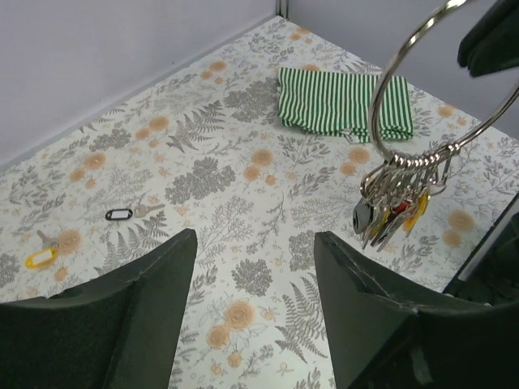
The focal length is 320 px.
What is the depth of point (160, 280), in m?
0.099
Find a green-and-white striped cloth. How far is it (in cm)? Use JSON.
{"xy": [345, 101], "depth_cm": 65.4}
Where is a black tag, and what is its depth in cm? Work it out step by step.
Location: (118, 215)
Endpoints: (105, 214), (132, 214)
Size in pixels = 132 - 105 = 27 px
Physical size: about 4.8 cm
Distance = focal length * physical size / size in pixels = 320 * 4.8 / 27 = 56.9 cm
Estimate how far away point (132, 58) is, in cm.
69.0
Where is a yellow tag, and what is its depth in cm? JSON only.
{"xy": [40, 258], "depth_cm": 50.6}
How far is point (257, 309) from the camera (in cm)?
45.4
